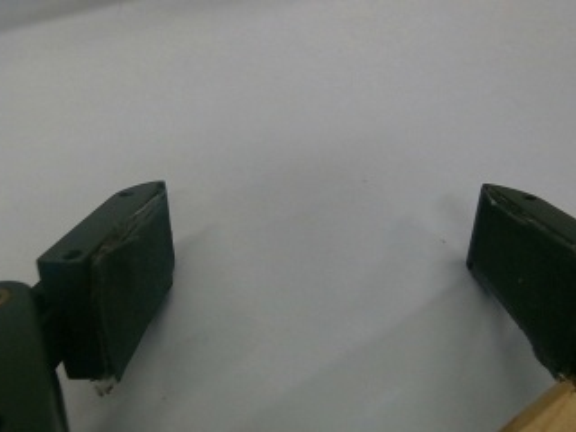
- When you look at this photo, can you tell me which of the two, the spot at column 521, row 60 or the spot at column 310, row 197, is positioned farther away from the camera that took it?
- The spot at column 521, row 60
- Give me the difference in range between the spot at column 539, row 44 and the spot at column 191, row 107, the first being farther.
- Approximately 0.021 m
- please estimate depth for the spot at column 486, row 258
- Approximately 0.084 m
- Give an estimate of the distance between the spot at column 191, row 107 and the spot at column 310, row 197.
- Approximately 0.056 m
